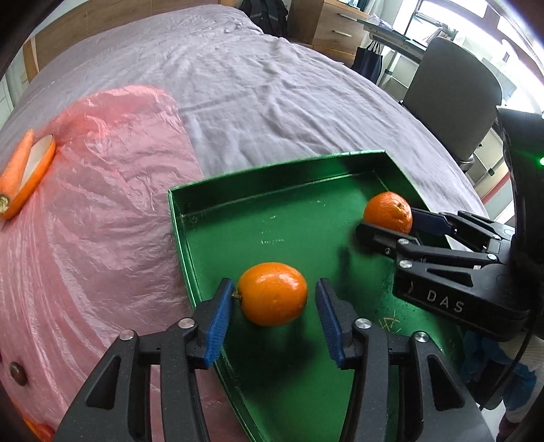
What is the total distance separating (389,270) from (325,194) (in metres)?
0.092

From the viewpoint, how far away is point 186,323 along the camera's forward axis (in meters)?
0.075

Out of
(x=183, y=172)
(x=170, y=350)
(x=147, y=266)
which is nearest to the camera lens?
(x=170, y=350)

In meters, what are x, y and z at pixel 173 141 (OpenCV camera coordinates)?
(-0.106, -0.094, 0.191)

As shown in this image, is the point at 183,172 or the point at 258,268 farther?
the point at 183,172

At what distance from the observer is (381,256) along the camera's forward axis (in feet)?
0.552

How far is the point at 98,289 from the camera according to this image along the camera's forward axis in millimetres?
109

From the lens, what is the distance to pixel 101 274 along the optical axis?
4.55 inches

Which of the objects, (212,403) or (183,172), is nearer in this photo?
(212,403)

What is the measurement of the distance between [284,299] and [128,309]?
0.108 m

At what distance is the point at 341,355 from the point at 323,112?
29.9 centimetres

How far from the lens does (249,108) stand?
243 mm

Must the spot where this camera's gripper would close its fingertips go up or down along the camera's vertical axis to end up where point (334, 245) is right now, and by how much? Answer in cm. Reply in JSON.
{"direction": "up", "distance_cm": 2.1}

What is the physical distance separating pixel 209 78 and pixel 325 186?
0.958 ft

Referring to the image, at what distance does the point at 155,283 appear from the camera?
12.7 centimetres

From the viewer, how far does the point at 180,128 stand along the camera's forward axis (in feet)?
0.657

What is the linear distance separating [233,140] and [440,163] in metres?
0.337

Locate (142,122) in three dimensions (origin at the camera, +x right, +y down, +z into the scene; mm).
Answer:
(-161, -131, 195)

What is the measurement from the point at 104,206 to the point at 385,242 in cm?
23.4

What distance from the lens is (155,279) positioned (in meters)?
0.129

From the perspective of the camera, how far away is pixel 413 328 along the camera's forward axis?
138 millimetres

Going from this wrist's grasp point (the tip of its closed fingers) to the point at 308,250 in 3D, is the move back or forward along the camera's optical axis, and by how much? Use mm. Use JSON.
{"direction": "forward", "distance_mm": 31}

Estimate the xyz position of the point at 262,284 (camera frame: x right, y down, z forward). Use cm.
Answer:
(-0.5, 2.9, 10.6)

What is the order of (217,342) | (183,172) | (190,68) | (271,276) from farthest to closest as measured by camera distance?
(190,68), (183,172), (271,276), (217,342)

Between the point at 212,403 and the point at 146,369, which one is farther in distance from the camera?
the point at 212,403

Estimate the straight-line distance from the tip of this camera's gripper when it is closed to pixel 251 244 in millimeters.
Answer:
39

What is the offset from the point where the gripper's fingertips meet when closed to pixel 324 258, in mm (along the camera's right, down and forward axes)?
(41, -12, 30)
